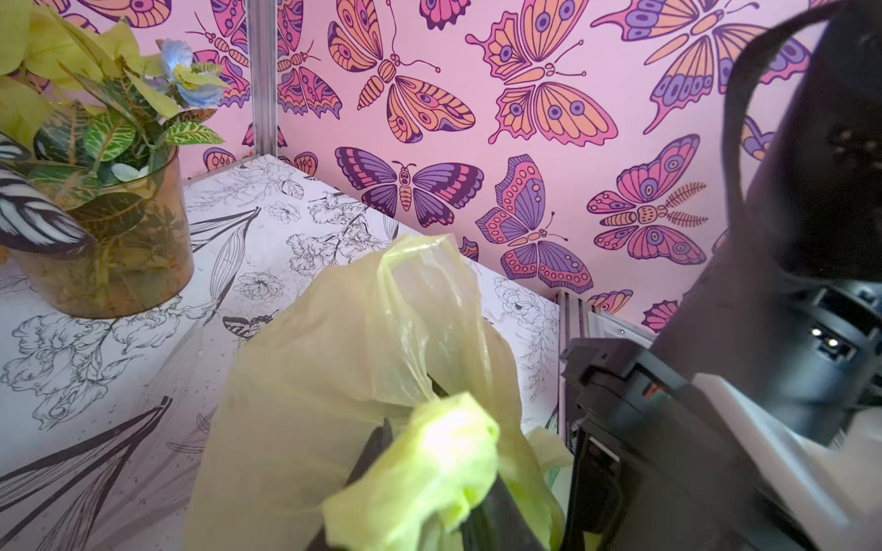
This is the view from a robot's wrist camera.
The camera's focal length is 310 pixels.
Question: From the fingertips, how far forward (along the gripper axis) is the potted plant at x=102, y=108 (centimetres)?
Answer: 23.1 cm.

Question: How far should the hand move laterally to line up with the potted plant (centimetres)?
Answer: Left by 27.5 cm.

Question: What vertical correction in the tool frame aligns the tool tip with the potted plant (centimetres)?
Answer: Up by 8.5 cm.

